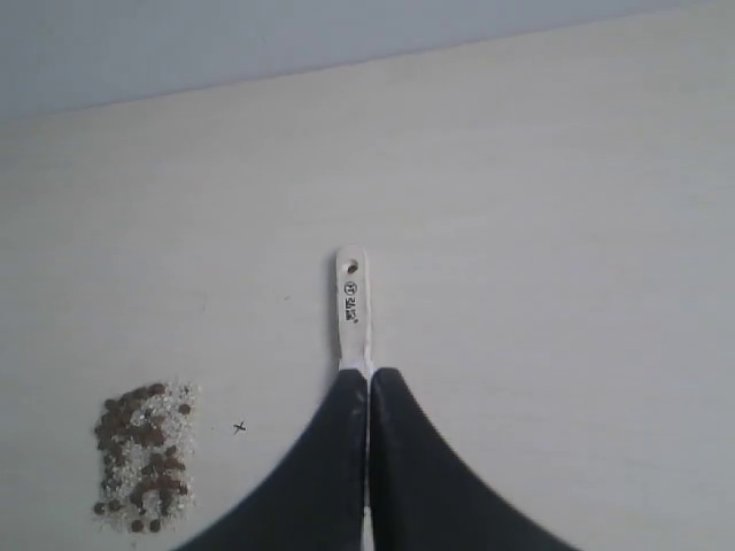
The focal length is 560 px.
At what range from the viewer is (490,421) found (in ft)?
1.14

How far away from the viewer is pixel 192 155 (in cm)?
60.2

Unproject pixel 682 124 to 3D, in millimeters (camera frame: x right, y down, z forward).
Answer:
(235, -96, 425)

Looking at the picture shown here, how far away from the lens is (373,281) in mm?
436

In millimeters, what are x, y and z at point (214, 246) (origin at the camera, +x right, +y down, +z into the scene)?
(-138, -7, 516)

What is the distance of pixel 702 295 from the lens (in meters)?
0.35

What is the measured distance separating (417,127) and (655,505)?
0.34 m

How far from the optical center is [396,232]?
1.495ft

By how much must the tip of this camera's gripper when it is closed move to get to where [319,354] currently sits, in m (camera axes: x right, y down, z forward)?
(-0.033, 0.042, 0.295)

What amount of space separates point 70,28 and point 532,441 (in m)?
0.64

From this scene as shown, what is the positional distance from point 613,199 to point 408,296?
0.534 feet

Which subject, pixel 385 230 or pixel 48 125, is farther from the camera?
pixel 48 125

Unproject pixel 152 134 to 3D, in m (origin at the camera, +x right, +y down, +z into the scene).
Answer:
(-0.243, -0.136, 0.649)

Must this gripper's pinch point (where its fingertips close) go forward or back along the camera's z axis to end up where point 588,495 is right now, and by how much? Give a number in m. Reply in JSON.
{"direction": "forward", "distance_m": 0.191}

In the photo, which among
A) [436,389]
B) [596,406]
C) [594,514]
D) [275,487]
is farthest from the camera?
[436,389]

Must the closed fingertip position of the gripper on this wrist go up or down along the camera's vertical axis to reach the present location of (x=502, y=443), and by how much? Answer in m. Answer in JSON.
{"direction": "down", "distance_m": 0.081}

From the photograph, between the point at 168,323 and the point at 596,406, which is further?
the point at 168,323

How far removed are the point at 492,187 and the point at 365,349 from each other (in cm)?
16.5

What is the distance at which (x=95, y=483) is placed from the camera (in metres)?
0.42

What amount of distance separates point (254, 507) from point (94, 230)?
581 millimetres

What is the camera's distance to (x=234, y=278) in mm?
485

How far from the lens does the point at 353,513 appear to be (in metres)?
0.07

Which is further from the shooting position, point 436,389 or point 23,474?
point 23,474

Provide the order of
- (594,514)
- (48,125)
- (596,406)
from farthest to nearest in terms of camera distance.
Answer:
(48,125)
(596,406)
(594,514)

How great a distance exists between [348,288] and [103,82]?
0.47 m

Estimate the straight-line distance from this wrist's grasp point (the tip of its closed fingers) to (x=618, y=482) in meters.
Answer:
0.25

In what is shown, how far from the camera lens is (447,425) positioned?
35.6 centimetres
